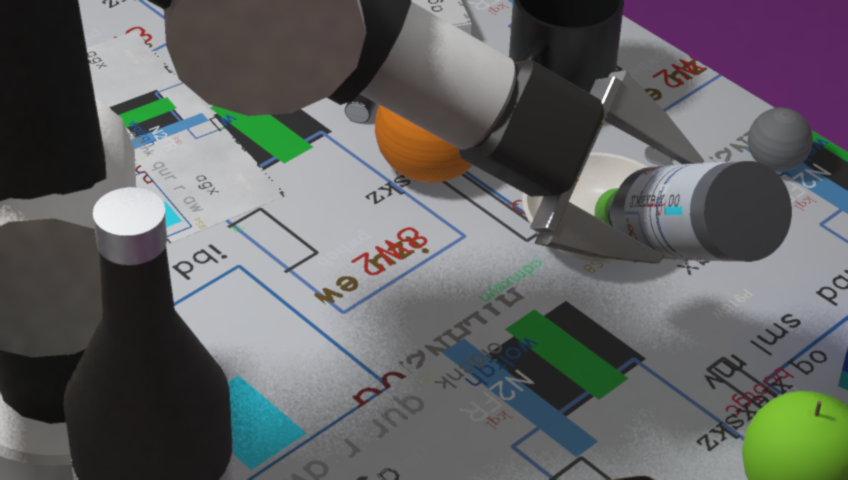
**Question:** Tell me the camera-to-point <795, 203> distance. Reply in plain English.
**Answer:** I'd estimate 1.31 m.

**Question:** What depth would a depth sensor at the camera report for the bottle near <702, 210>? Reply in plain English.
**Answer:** About 1.03 m from the camera.

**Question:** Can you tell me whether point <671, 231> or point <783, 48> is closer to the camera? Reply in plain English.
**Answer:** Point <671, 231> is the nearer one.

